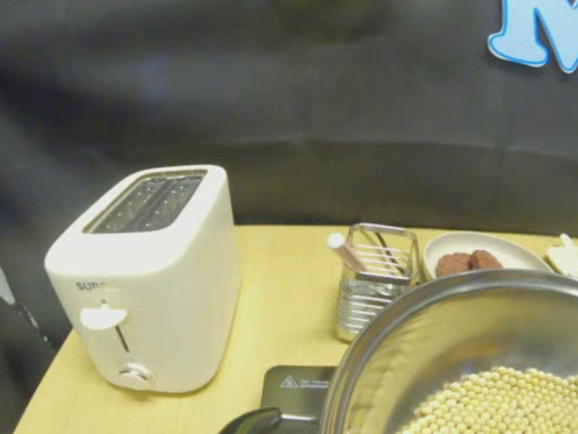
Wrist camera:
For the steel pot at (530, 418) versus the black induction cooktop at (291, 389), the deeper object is the black induction cooktop.
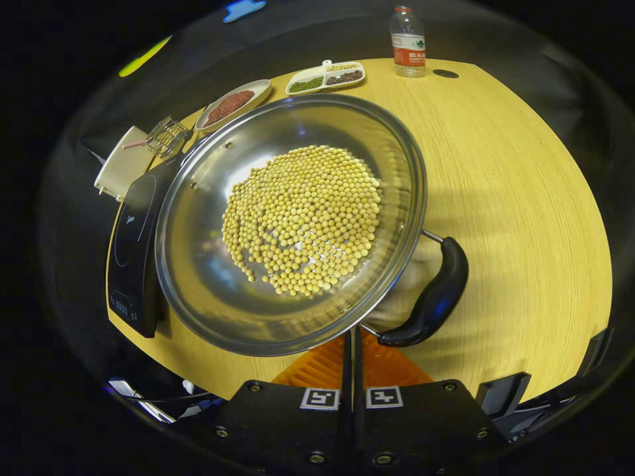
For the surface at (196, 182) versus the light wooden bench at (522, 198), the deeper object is the surface at (196, 182).
